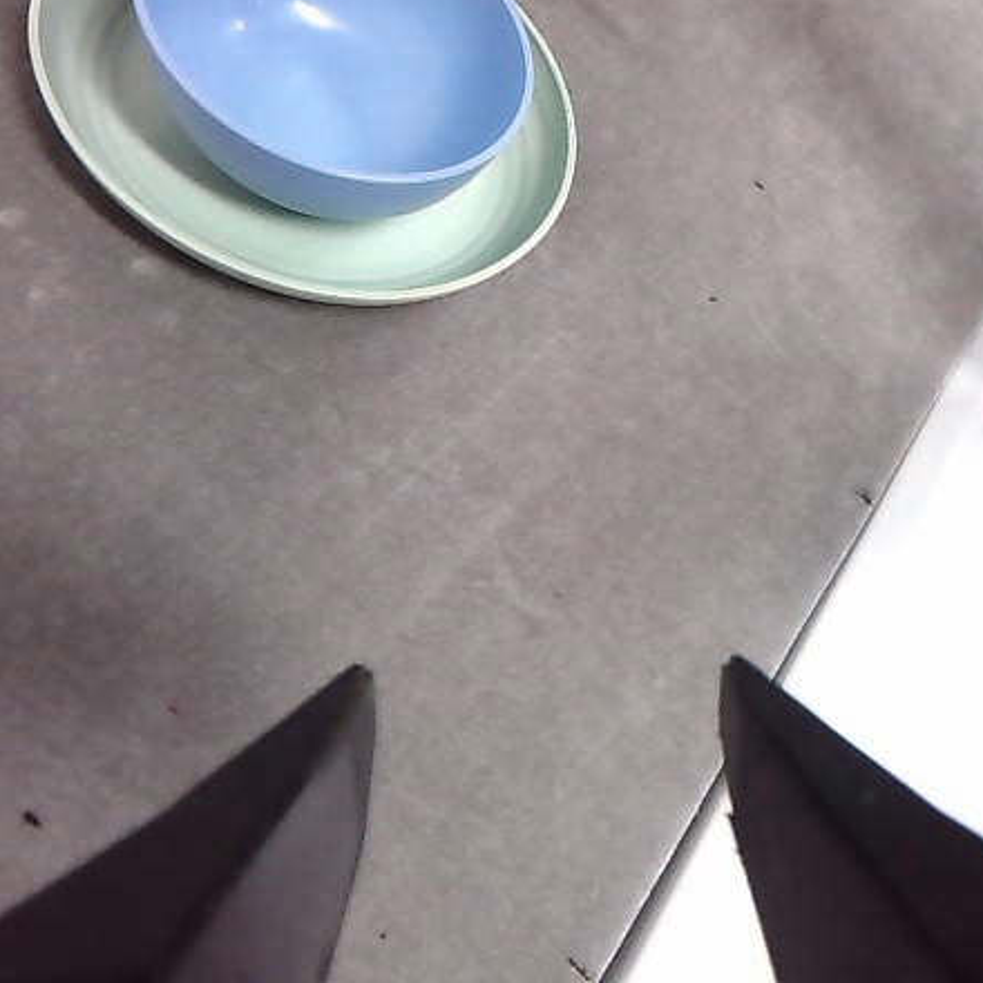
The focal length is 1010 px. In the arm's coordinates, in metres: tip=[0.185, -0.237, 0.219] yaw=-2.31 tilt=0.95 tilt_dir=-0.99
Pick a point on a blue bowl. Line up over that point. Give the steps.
Blue bowl: pixel (342, 54)
Where the gripper would land: (323, 906)
Offset right in the image ≈ -0.032 m
Offset up in the image ≈ 0.314 m
Image right, in the arm's axes = (cos(yaw), sin(yaw)) = (cos(-2.31), sin(-2.31)) = (-0.674, -0.739)
Image up, in the arm's axes = (-sin(yaw), cos(yaw)) = (0.739, -0.674)
Move = offset right × image right + offset up × image up = -0.032 × (-0.674, -0.739) + 0.314 × (0.739, -0.674) = (0.254, -0.188) m
Target = tip + move = (0.185, -0.237) + (0.254, -0.188) = (0.439, -0.425) m
Length of the move = √(0.254² + (-0.188)²) = 0.316 m
Already lined up (within 0.02 m)? 0.316 ≥ 0.02, so no
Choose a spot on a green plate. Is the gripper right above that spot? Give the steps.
Green plate: pixel (447, 246)
Where the gripper would land: (323, 906)
Offset right in the image ≈ 0.018 m
Offset up in the image ≈ 0.233 m
Image right, in the arm's axes = (cos(yaw), sin(yaw)) = (cos(-2.31), sin(-2.31)) = (-0.674, -0.739)
Image up, in the arm's axes = (-sin(yaw), cos(yaw)) = (0.739, -0.674)
Move = offset right × image right + offset up × image up = 0.018 × (-0.674, -0.739) + 0.233 × (0.739, -0.674) = (0.160, -0.170) m
Target = tip + move = (0.185, -0.237) + (0.160, -0.170) = (0.345, -0.407) m
Length of the move = √(0.160² + (-0.170)²) = 0.233 m
Lined up (within 0.02 m)? 0.233 ≥ 0.02, so no
